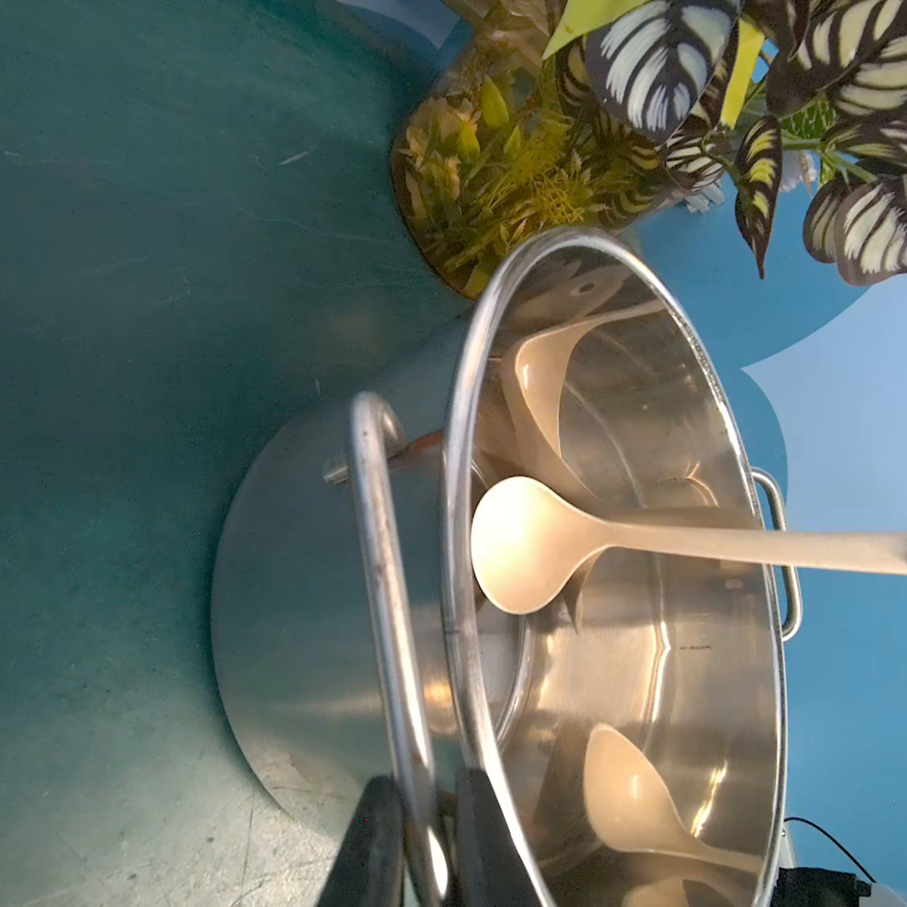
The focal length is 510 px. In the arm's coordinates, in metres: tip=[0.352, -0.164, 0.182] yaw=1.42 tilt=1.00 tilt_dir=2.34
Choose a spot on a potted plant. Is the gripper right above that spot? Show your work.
Potted plant: pixel (559, 92)
Spot straight below the gripper: (435, 763)
Error right in the image: about 0.131 m
Error up in the image: about 0.293 m
Image right, in the arm's axes = (cos(yaw), sin(yaw)) = (cos(1.42), sin(1.42)) = (0.150, 0.989)
Image up, in the arm's axes = (-sin(yaw), cos(yaw)) = (-0.989, 0.150)
Move = error right * image right + error up * image up = 0.131 * (0.150, 0.989) + 0.293 * (-0.989, 0.150) = (-0.270, 0.174) m
New position = tip + move = (0.352, -0.164) + (-0.270, 0.174) = (0.082, 0.010) m
Distance to move = sqrt((-0.270)^2 + 0.174^2) = 0.321 m
Lined up (within 0.02 m)? 0.321 >= 0.02, so no
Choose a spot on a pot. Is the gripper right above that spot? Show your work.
Pot: pixel (650, 653)
Spot straight below the gripper: (435, 763)
Error right in the image: about 0.255 m
Error up in the image: about 0.006 m
Image right, in the arm's axes = (cos(yaw), sin(yaw)) = (cos(1.42), sin(1.42)) = (0.150, 0.989)
Image up, in the arm's axes = (-sin(yaw), cos(yaw)) = (-0.989, 0.150)
Move = error right * image right + error up * image up = 0.255 * (0.150, 0.989) + 0.006 * (-0.989, 0.150) = (0.032, 0.253) m
New position = tip + move = (0.352, -0.164) + (0.032, 0.253) = (0.384, 0.089) m
Distance to move = sqrt(0.032^2 + 0.253^2) = 0.255 m
Lined up (within 0.02 m)? 0.255 >= 0.02, so no
